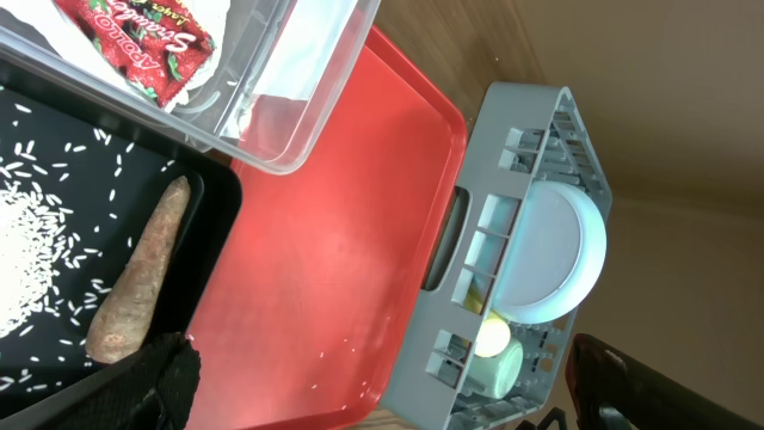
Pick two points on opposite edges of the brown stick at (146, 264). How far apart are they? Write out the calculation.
Actual size ≈ 12.5 cm
Edge pixels: (103, 362), (185, 178)
Size in the image = sqrt((185 - 103)^2 + (362 - 178)^2) = 201 px
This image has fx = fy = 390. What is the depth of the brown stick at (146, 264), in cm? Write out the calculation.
Depth = focal length * actual size / size in the image = 390 * 12.5 / 201 = 24.3 cm
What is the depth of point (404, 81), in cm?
41.6
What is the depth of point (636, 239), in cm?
92.6
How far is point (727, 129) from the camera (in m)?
0.607
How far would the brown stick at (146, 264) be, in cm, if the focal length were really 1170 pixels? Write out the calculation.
Depth = focal length * actual size / size in the image = 1170 * 12.5 / 201 = 72.8 cm
